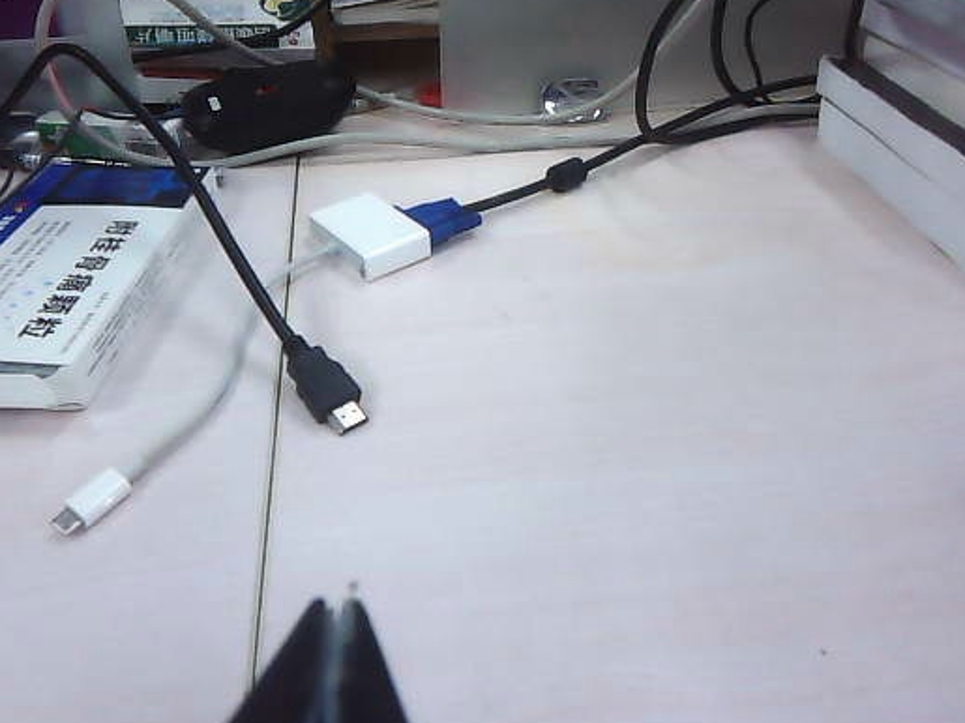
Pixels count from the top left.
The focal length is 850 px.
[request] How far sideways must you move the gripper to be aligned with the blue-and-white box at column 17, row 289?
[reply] left: 17.0 cm
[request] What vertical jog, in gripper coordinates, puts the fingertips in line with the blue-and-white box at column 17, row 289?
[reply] down: 10.4 cm
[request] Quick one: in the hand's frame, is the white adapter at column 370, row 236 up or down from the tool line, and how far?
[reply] down: 10.3 cm
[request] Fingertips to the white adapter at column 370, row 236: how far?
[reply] around 33.4 cm
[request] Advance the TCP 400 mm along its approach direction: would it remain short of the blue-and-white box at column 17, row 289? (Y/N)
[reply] N
